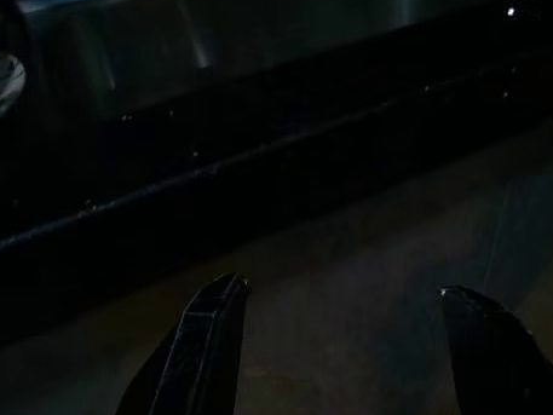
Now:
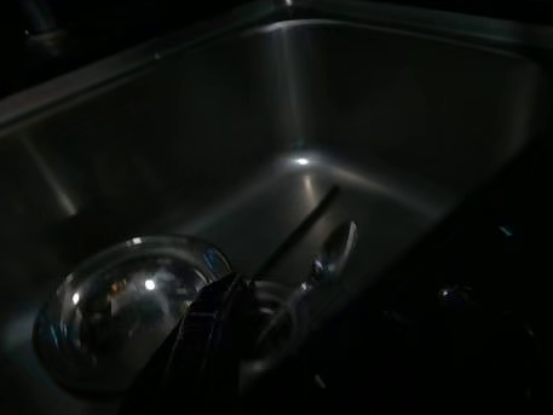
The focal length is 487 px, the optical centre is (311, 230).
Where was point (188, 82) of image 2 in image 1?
out of view
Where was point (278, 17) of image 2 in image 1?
out of view
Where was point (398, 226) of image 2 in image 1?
hidden
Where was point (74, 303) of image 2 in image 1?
hidden
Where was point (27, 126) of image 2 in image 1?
out of view
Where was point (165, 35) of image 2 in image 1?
out of view
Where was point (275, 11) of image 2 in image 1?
out of view
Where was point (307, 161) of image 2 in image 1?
hidden
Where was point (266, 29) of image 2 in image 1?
out of view
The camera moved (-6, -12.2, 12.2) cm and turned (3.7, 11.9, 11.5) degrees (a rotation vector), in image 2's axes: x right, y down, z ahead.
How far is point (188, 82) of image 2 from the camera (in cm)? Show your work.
In image 1: out of view, so can't triangulate
Estimated depth ≈ 50.6 cm
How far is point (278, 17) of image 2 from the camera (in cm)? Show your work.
In image 1: out of view, so can't triangulate
Estimated depth ≈ 54.8 cm
